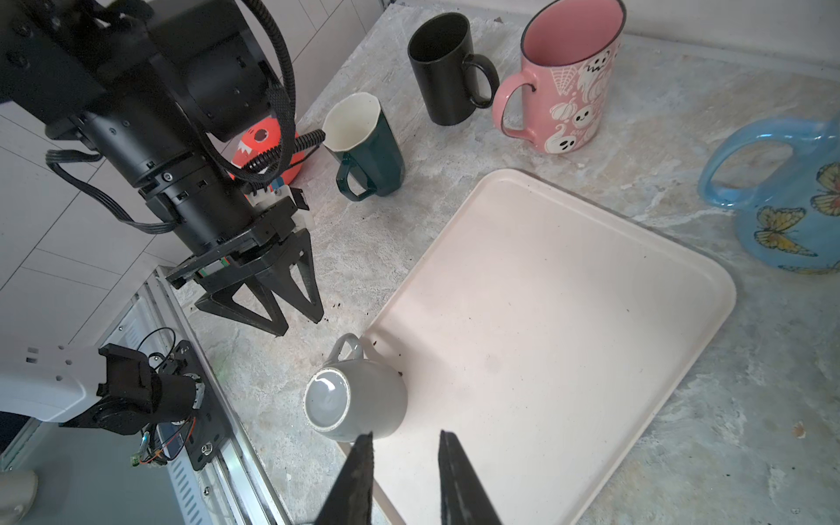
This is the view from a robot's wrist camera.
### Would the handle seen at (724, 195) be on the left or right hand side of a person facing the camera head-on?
left

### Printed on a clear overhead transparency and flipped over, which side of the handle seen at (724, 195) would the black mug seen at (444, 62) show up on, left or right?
right

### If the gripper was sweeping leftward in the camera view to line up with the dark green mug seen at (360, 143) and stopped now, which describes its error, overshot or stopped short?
stopped short

